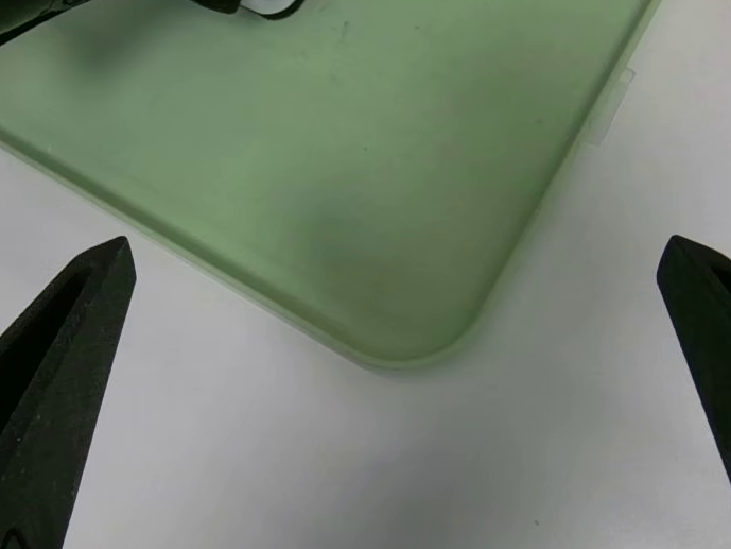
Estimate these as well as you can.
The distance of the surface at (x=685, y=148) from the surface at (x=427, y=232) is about 96 millimetres.
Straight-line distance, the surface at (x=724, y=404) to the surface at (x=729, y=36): 206 millimetres.
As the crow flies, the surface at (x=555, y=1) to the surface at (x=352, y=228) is 116 millimetres.
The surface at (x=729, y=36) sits 253 millimetres from the camera.
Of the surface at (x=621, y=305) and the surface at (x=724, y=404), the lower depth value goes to the surface at (x=724, y=404).
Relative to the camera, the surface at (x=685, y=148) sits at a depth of 249 millimetres.
